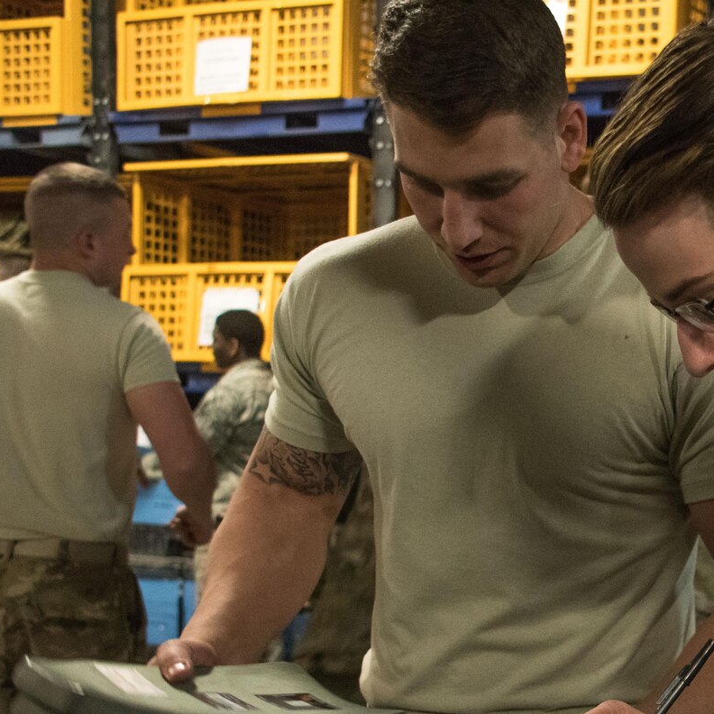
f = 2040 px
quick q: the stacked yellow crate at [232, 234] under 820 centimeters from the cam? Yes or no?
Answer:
Yes.
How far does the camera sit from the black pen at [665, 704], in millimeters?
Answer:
1395
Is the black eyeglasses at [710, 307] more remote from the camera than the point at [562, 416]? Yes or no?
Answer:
No.
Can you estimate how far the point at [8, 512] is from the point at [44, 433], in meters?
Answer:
0.119
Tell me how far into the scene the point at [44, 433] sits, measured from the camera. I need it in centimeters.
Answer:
271.3
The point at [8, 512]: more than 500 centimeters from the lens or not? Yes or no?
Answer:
No.
